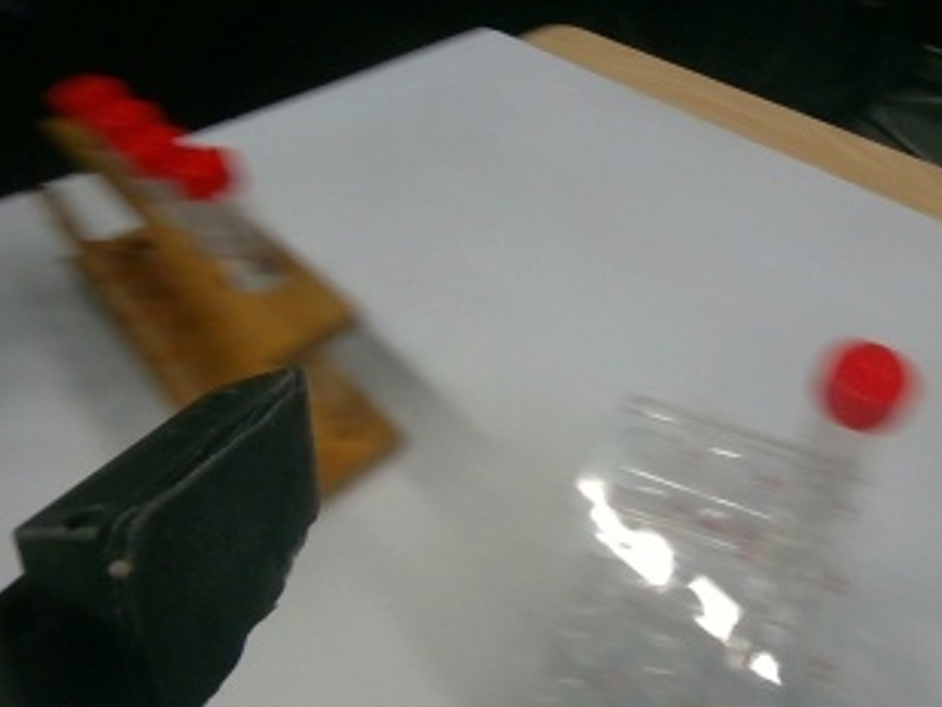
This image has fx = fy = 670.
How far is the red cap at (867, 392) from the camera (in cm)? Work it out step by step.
Physical size ≈ 2.1 cm
Opposite edges: (867, 342), (867, 428)
Size in the image = 428 − 342 = 86 px
Depth = focal length × physical size / size in the image = 670 × 2.1 / 86 = 16.4 cm
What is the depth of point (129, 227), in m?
0.414
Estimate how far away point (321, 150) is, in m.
0.481
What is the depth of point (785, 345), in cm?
33.9
